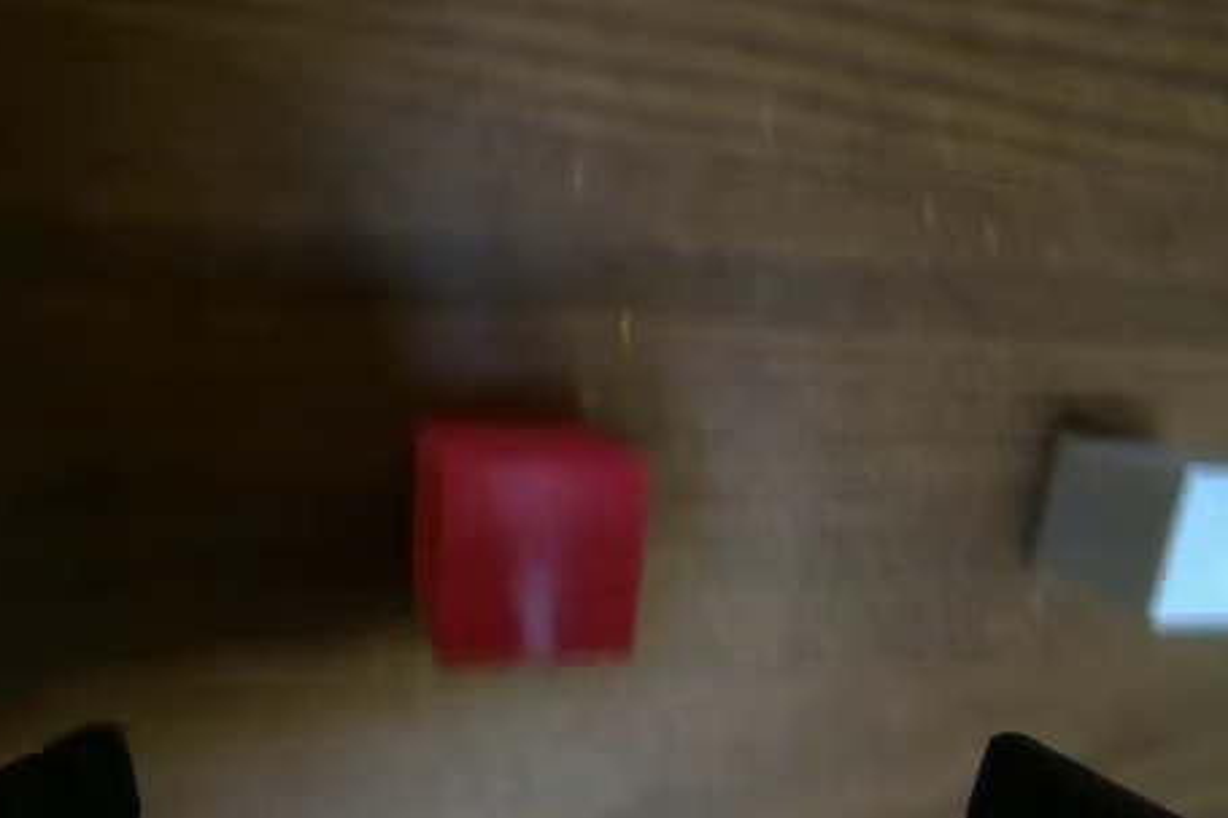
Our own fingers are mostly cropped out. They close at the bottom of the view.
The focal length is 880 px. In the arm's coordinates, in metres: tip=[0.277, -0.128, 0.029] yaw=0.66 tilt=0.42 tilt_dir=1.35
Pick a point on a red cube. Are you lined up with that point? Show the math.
Red cube: at (527, 541)
Where the gripper would land: (471, 638)
Gap right in the image ≈ 0.003 m
Gap up in the image ≈ 0.023 m
Image right, in the arm's axes = (cos(yaw), sin(yaw)) = (cos(0.66), sin(0.66)) = (0.790, 0.613)
Image up, in the arm's axes = (-sin(yaw), cos(yaw)) = (-0.613, 0.790)
Move = gap right × image right + gap up × image up = 0.003 × (0.790, 0.613) + 0.023 × (-0.613, 0.790) = (-0.012, 0.020) m
Target = tip + move = (0.277, -0.128) + (-0.012, 0.020) = (0.265, -0.108) m
Length of the move = √((-0.012)² + 0.020²) = 0.023 m
Lined up (within 0.02 m)? 0.023 ≥ 0.02, so no
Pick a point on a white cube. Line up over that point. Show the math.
White cube: at (1178, 527)
Where the gripper would land: (471, 638)
Gap right in the image ≈ 0.107 m
Gap up in the image ≈ 0.017 m
Image right, in the arm's axes = (cos(yaw), sin(yaw)) = (cos(0.66), sin(0.66)) = (0.790, 0.613)
Image up, in the arm's axes = (-sin(yaw), cos(yaw)) = (-0.613, 0.790)
Move = gap right × image right + gap up × image up = 0.107 × (0.790, 0.613) + 0.017 × (-0.613, 0.790) = (0.074, 0.079) m
Target = tip + move = (0.277, -0.128) + (0.074, 0.079) = (0.351, -0.049) m
Length of the move = √(0.074² + 0.079²) = 0.108 m
Lined up already (within 0.02 m)? 0.108 ≥ 0.02, so no
